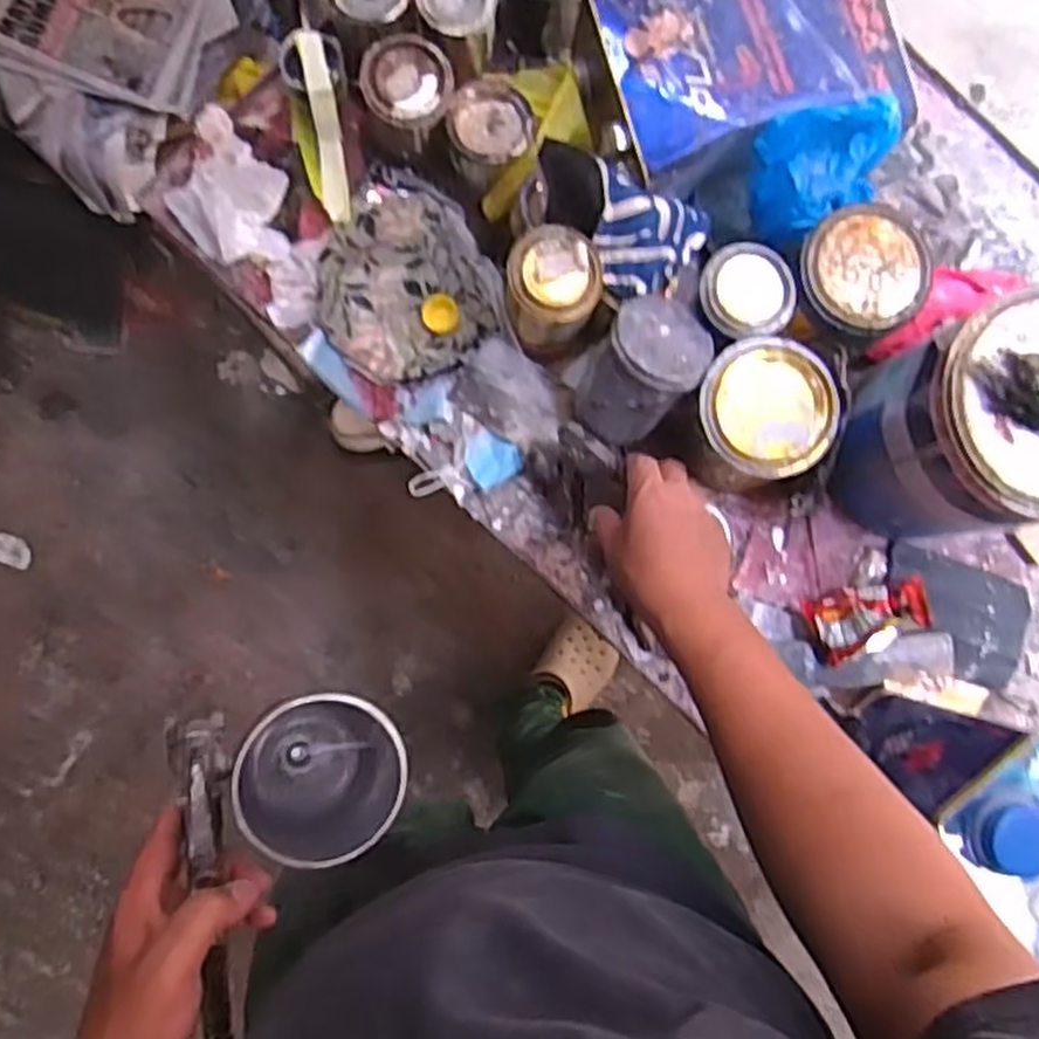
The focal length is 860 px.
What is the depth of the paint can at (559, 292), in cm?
70.3
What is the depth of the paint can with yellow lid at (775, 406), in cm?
72.0
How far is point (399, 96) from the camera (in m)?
0.700
